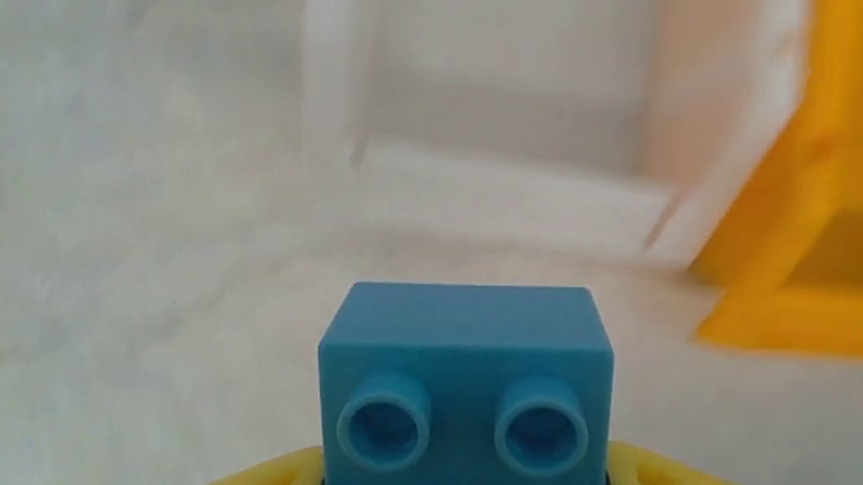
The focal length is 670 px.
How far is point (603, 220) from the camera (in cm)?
19.6
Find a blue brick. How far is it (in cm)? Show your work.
Location: (466, 392)
Endpoints: (325, 460), (604, 460)
Span in pixels = 604 − 325 = 279 px
True span ≈ 3.1 cm
Depth = focal length × true span / span in pixels = 670 × 3.1 / 279 = 7.4 cm
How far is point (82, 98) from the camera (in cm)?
22.1
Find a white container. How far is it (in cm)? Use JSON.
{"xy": [557, 16], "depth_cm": 23.7}
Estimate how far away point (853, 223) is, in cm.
24.5
